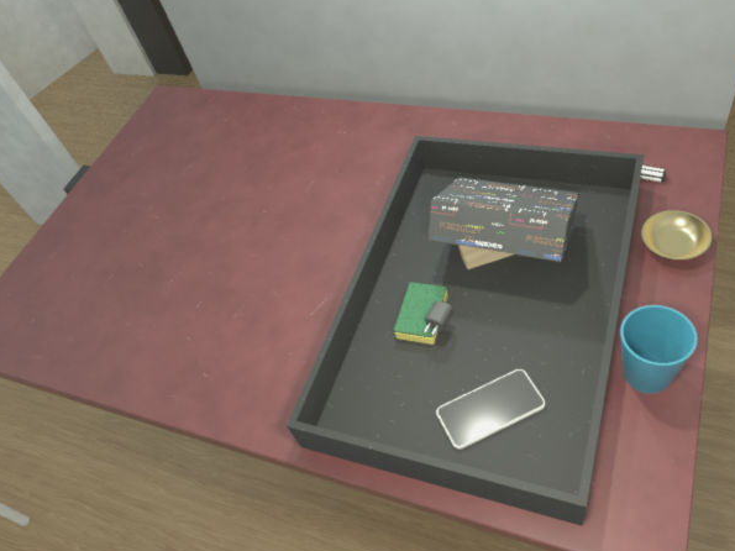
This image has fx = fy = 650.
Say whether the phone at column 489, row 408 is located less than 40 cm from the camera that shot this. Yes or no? no
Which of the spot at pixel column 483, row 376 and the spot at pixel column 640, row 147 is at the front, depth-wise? the spot at pixel column 483, row 376
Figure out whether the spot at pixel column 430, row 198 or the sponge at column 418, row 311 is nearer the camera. The nearer one is the sponge at column 418, row 311.
